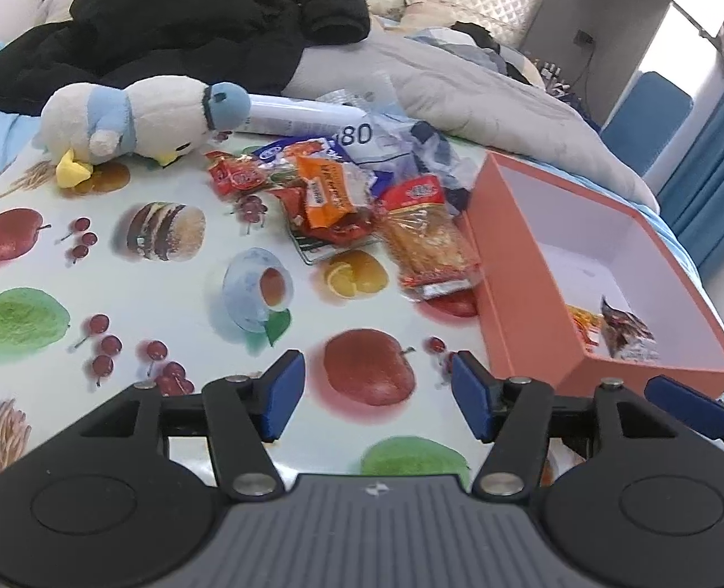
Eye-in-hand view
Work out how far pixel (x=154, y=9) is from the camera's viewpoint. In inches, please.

Roughly 19.6 in

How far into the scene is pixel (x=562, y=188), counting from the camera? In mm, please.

Roughly 543 mm

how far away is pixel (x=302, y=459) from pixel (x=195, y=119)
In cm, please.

Roughly 38.5 cm

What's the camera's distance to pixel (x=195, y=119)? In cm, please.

Roughly 43.3 cm

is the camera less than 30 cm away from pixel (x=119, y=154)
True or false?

False

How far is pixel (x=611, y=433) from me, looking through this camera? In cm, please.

Roughly 7.0 cm

